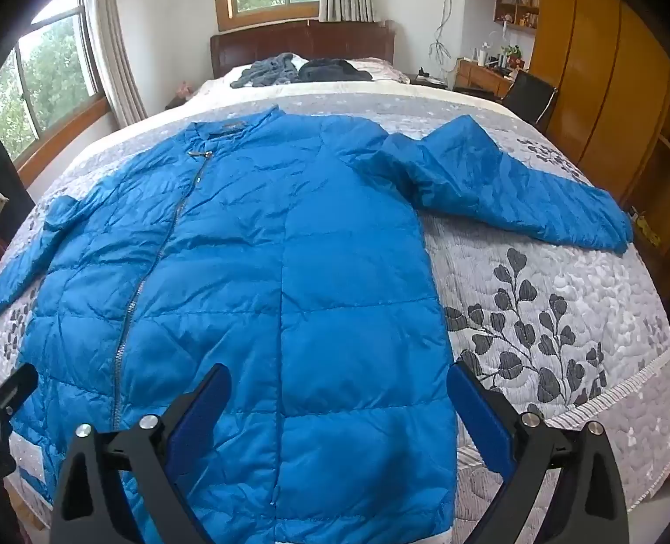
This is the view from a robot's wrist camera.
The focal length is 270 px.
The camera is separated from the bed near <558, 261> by twenty-two centimetres.
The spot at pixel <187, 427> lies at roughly seven centimetres from the camera.
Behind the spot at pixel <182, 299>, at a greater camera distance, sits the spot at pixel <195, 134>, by twenty centimetres.
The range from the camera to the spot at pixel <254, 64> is one hundred seventy-one centimetres.
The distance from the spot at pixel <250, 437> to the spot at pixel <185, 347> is seven centimetres.
